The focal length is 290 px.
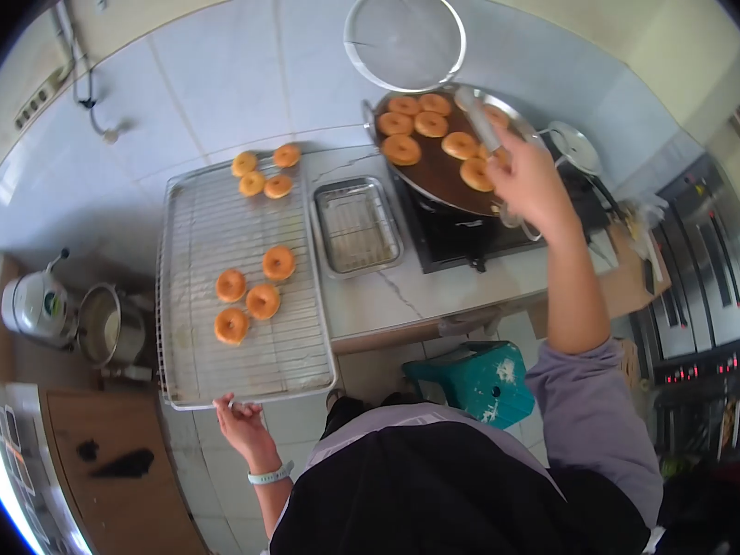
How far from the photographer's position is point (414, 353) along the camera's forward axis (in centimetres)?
128.5

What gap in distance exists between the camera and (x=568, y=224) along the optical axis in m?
0.223

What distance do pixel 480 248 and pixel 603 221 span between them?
1.891 feet

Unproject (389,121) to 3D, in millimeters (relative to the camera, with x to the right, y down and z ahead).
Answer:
(35, -309, 506)

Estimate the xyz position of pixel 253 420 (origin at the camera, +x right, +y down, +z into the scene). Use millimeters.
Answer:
(-197, 236, 403)

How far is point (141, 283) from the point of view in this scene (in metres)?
0.791

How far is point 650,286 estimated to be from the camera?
0.686 metres

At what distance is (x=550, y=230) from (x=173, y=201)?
2.841ft

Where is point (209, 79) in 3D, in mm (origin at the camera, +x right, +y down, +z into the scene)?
(-349, -425, 431)

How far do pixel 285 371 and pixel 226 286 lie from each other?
21.8 centimetres

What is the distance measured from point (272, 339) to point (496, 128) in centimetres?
53.8

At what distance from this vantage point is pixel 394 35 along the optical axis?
1.072 ft

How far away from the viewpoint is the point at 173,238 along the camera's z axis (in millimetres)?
627

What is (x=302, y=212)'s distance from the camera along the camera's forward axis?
644mm

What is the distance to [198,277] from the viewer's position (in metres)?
0.587

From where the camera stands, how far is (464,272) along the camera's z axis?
64.4 centimetres

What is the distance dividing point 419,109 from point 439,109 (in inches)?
1.83

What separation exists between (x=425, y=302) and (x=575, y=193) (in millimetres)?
625

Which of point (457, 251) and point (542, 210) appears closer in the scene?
point (542, 210)
